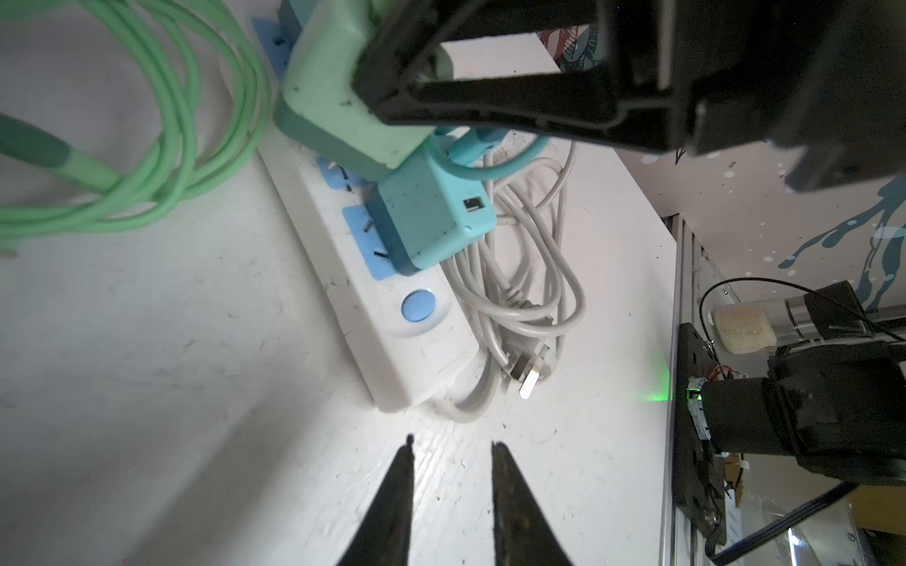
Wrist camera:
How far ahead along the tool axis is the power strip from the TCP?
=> ~51 millimetres
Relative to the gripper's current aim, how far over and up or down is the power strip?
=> Left: 20 millimetres, up: 9 millimetres
